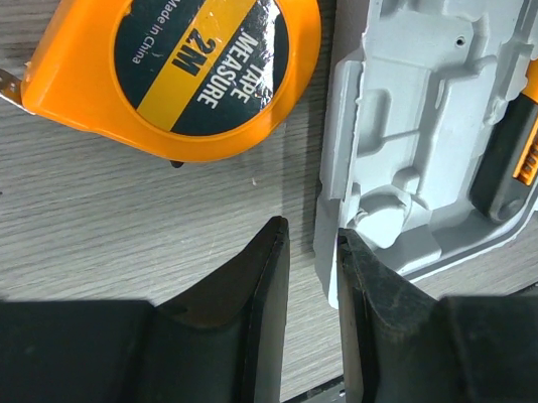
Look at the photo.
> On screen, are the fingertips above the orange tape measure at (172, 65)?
no
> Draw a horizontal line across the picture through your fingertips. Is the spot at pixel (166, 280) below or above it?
below
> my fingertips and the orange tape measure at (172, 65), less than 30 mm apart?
no
